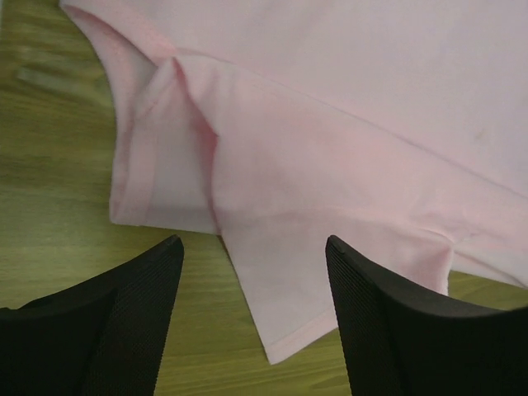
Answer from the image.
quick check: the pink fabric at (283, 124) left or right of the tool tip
For the pink fabric, it's right.
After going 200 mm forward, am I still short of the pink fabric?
No
